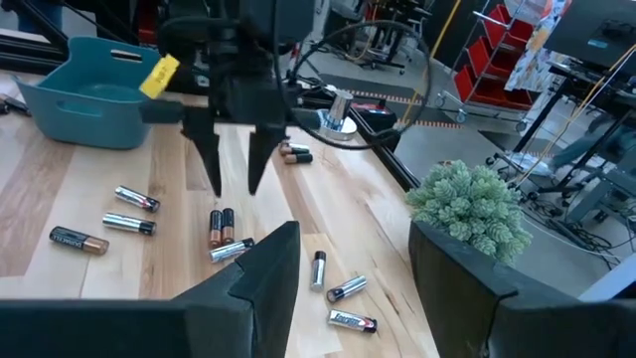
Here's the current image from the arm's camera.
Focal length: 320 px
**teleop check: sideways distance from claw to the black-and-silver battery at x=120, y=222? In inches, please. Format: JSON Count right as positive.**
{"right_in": -8.8}

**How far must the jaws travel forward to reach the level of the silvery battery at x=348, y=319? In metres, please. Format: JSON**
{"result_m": 0.153}

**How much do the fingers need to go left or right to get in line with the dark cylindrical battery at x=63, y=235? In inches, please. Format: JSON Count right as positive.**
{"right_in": -10.1}

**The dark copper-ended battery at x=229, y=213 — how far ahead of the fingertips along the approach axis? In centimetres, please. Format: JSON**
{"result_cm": 25.2}

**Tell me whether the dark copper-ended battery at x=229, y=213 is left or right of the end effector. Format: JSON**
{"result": "left"}

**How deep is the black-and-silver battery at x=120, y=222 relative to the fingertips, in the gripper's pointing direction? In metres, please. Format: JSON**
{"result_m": 0.200}

